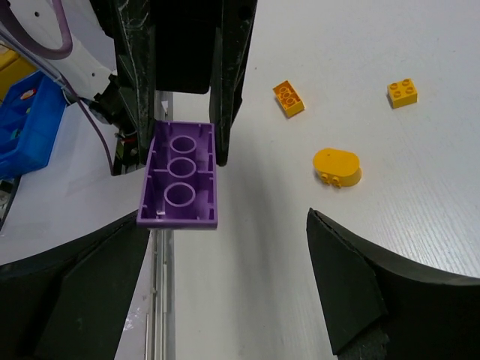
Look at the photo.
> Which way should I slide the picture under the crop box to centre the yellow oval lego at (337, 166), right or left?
Left.
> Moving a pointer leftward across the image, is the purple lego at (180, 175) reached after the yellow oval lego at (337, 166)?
Yes.
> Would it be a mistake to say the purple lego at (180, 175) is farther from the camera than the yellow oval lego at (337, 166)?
Yes.
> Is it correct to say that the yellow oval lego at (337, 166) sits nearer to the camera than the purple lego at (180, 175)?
No.
